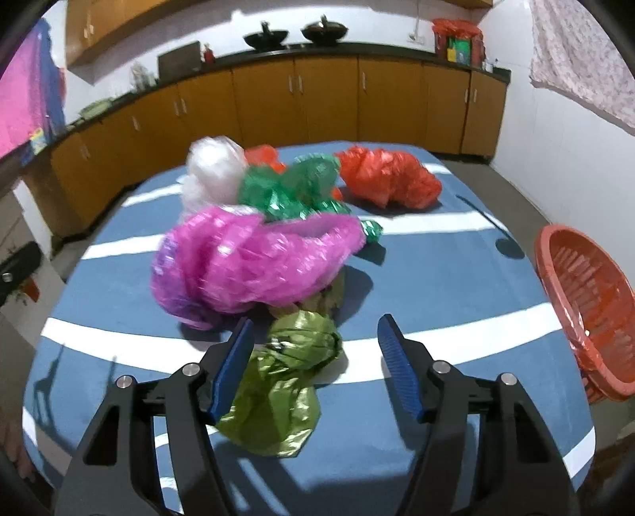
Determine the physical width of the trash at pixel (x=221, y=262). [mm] 53
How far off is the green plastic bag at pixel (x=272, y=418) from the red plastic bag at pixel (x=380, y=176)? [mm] 213
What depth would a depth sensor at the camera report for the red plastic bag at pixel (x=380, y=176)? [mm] 219
